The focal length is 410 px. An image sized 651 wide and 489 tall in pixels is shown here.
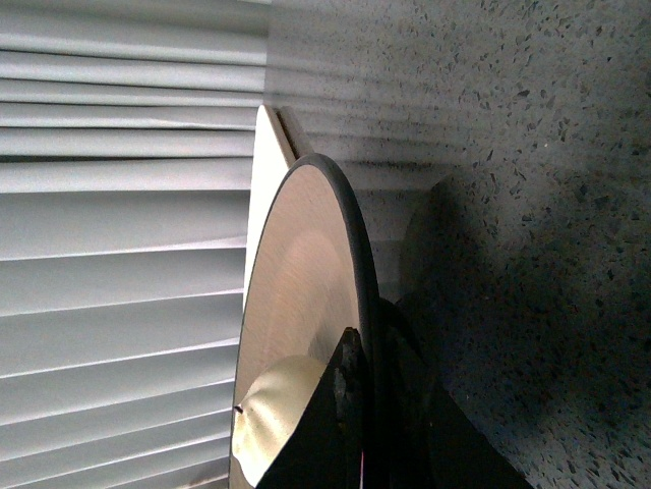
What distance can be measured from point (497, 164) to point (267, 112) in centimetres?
37.1

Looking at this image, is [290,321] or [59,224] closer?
[290,321]

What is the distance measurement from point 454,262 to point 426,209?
0.03 m

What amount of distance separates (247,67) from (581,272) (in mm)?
455

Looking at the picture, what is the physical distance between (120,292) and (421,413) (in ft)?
2.33

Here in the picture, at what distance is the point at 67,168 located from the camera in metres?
0.52

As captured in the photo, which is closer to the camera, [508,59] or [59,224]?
[508,59]

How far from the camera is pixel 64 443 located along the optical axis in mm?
902

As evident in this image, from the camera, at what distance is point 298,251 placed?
0.20 m

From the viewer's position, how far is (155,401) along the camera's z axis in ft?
3.01

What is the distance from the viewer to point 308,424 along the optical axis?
0.220 ft

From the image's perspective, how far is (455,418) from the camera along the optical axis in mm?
67

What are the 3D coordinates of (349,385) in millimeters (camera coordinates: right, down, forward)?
(4, 25, 75)

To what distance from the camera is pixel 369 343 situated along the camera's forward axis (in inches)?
3.39

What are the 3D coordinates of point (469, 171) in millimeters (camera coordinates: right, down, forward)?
(50, -27, 141)

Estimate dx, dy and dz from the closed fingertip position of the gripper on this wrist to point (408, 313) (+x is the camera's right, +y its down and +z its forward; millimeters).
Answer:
(31, 7, 89)

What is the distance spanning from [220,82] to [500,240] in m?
0.43

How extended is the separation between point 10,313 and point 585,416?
2.572 ft

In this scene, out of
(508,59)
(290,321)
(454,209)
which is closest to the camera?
(508,59)

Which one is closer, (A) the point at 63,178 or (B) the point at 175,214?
(A) the point at 63,178

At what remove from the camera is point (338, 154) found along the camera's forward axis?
10.80 inches

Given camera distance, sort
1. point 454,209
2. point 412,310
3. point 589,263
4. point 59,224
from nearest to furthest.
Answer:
1. point 589,263
2. point 454,209
3. point 412,310
4. point 59,224

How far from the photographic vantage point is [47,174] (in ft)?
1.71

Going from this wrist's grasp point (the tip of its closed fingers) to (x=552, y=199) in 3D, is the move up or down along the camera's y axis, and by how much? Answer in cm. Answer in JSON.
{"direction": "up", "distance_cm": 3.6}

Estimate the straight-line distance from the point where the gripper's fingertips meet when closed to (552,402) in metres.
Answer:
0.06

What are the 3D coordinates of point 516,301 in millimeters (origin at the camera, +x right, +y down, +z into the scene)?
(58, 16, 122)

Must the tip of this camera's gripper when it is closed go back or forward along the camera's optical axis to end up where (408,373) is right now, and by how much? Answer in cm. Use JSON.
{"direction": "back", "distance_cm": 2.3}
